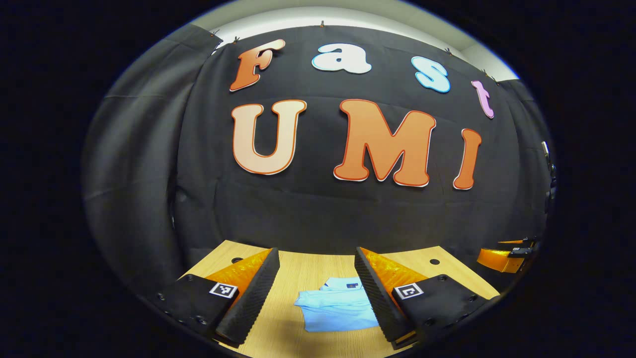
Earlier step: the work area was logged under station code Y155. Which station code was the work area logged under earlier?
The work area was logged under station code Y155.
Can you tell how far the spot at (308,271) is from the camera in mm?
504 millimeters
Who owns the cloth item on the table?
Can't tell from the photo.
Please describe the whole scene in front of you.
My two open gripper fingers reach over a light wooden table with some light blue fabric lying on it. Behind the table hangs a black curtain with large colourful letters spelling "Fast UMI". Another orange and black device is partly visible at the right.
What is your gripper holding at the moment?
Nothing that I can see.
